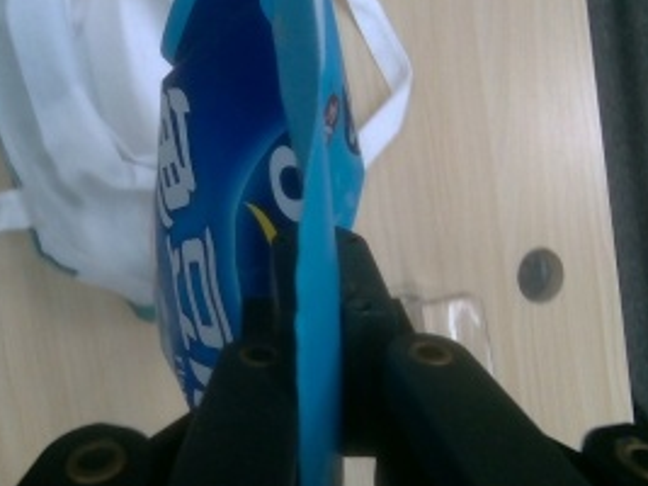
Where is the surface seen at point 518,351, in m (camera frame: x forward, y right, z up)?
(0.488, 0.169, -0.095)

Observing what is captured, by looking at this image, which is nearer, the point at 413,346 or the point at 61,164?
the point at 413,346

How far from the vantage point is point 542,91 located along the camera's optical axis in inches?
18.94

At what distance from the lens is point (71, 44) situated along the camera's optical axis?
29.2 centimetres

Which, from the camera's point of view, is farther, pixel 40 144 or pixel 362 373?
pixel 40 144

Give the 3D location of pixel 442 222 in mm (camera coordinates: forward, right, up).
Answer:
(456, 98, 18)

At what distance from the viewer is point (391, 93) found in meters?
0.430

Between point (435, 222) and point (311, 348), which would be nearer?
point (311, 348)

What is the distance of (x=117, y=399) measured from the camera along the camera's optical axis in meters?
0.373

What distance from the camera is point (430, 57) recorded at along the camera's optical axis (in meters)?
0.443

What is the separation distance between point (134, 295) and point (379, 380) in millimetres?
286

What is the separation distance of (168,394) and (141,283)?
3.96 inches

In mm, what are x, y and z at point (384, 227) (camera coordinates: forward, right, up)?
(438, 48, 13)

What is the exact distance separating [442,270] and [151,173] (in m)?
0.256

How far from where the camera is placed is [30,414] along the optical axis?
0.353 metres

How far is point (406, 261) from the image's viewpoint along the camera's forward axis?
1.464 feet

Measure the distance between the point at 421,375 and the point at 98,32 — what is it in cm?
36.8

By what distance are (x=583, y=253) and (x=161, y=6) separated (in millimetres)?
418

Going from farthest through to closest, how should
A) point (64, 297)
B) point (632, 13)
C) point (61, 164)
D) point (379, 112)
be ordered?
point (632, 13)
point (379, 112)
point (64, 297)
point (61, 164)

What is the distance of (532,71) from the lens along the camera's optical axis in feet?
1.564

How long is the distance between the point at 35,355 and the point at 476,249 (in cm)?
35.9

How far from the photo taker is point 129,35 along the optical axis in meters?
0.358

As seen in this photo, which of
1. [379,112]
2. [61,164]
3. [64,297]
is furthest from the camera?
[379,112]
